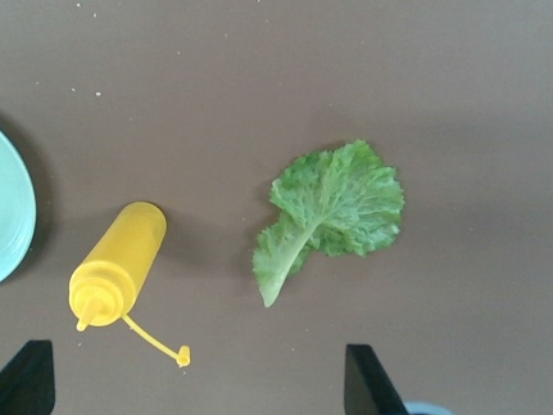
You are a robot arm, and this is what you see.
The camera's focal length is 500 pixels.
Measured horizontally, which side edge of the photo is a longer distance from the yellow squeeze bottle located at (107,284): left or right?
Right.
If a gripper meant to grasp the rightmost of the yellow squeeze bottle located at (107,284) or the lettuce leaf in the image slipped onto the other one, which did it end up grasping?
The yellow squeeze bottle.
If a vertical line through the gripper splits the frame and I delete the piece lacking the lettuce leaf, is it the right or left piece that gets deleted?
Left.
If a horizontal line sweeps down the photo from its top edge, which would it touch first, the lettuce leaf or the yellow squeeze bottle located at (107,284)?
The lettuce leaf.
